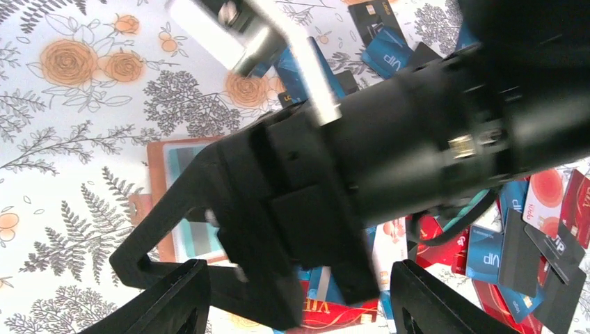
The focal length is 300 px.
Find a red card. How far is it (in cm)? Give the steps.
Pixel: (574, 216)
Edges: (575, 170), (575, 235)
Span in the image = 235 − 170 = 65 px
Actual span ≈ 8.2 cm
Distance = focal length × actual span / span in the image = 300 × 8.2 / 65 = 37.8 cm
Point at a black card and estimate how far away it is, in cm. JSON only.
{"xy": [564, 253], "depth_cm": 34.9}
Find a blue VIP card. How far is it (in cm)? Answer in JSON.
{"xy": [387, 52], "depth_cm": 32.9}
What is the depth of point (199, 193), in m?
0.091
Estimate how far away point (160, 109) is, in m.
0.257
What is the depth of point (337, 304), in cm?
27.0
